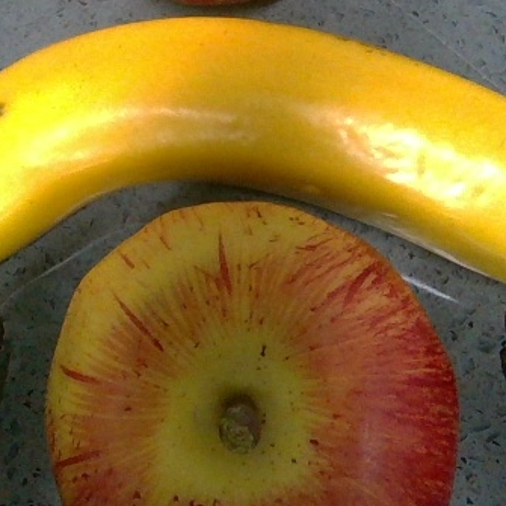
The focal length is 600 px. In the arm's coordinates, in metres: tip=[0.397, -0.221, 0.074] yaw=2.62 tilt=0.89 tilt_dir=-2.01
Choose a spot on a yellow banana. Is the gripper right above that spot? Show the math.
Yellow banana: pixel (278, 127)
Where the gripper would land: (239, 300)
Error right in the picture ≈ 0.009 m
Error up in the picture ≈ 0.040 m
Picture right, in the arm's axes = (cos(yaw), sin(yaw)) = (cos(2.62), sin(2.62)) = (-0.867, 0.498)
Picture up, in the arm's axes = (-sin(yaw), cos(yaw)) = (-0.498, -0.867)
Move = error right * picture right + error up * picture up = 0.009 * (-0.867, 0.498) + 0.040 * (-0.498, -0.867) = (-0.028, -0.030) m
Target = tip + move = (0.397, -0.221) + (-0.028, -0.030) = (0.369, -0.251) m
Distance to move = sqrt((-0.028)^2 + (-0.030)^2) = 0.041 m
Lined up (within 0.02 m)? 0.041 >= 0.02, so no
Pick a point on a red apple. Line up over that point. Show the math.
Red apple: pixel (254, 384)
Where the gripper would land: (239, 300)
Error right in the picture ≈ 0.002 m
Error up in the picture ≈ -0.013 m
Picture right, in the arm's axes = (cos(yaw), sin(yaw)) = (cos(2.62), sin(2.62)) = (-0.867, 0.498)
Picture up, in the arm's axes = (-sin(yaw), cos(yaw)) = (-0.498, -0.867)
Move = error right * picture right + error up * picture up = 0.002 * (-0.867, 0.498) + (-0.013) * (-0.498, -0.867) = (0.005, 0.012) m
Target = tip + move = (0.397, -0.221) + (0.005, 0.012) = (0.402, -0.209) m
Distance to move = sqrt(0.005^2 + 0.012^2) = 0.013 m
Lined up already (within 0.02 m)? 0.013 < 0.02, so yes
